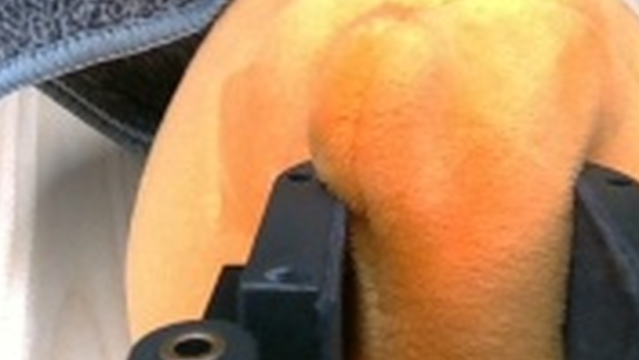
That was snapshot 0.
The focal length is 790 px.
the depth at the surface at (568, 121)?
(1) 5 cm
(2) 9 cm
2
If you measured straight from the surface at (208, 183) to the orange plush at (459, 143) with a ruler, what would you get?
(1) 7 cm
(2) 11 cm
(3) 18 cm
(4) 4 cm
4
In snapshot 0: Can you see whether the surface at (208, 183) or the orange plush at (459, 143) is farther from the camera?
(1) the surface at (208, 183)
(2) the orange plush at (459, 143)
1
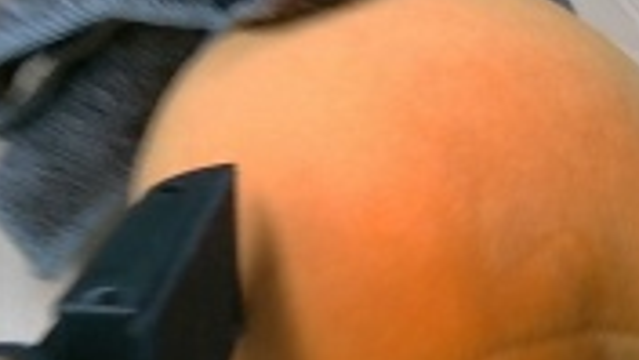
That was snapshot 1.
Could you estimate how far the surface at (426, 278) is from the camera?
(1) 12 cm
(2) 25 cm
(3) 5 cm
1
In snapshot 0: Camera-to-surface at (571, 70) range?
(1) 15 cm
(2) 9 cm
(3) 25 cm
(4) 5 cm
2
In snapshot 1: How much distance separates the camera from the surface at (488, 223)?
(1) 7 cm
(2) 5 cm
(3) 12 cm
3
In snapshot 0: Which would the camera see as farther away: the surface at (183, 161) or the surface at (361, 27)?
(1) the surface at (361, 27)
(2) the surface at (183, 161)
2
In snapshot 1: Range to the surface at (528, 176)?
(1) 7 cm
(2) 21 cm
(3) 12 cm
3
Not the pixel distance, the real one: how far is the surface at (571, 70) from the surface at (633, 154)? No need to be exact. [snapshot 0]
2 cm
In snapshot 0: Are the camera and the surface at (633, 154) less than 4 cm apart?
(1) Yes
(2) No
2
